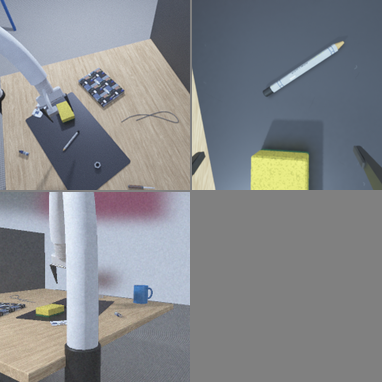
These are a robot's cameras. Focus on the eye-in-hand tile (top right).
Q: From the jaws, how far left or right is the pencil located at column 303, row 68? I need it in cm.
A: 2.5 centimeters to the right
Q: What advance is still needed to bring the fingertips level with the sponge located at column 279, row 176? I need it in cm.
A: 5.0 centimeters
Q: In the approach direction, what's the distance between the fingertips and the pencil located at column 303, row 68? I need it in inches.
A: 4.7 inches
